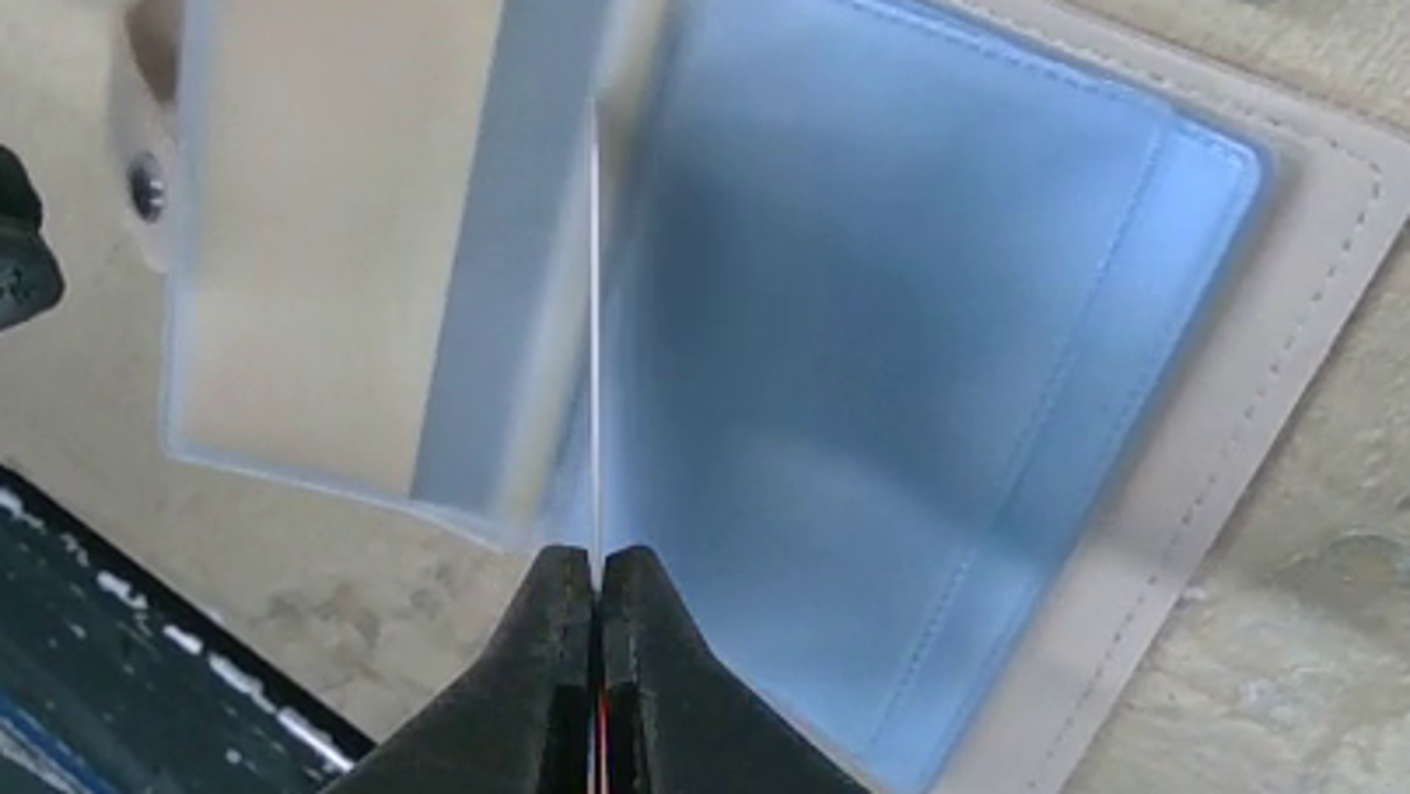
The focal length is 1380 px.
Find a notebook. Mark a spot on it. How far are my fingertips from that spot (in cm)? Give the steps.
Where the fingertips would meet: at (600, 574), depth ≈ 15.0 cm
Notebook: at (631, 201), depth ≈ 17.7 cm
Forward = object depth − fingertip depth = 17.7 − 15.0 = 2.7 cm
Right of the fingertips ≈ 0.4 cm
Down from the fingertips ≈ -4.5 cm
Distance = √(forward² + right² + down²) = √(2.7² + 0.4² + (-4.5)²) = 5.3 cm
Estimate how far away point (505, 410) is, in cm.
19.7
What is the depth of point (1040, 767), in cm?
18.2
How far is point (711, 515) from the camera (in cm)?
18.9
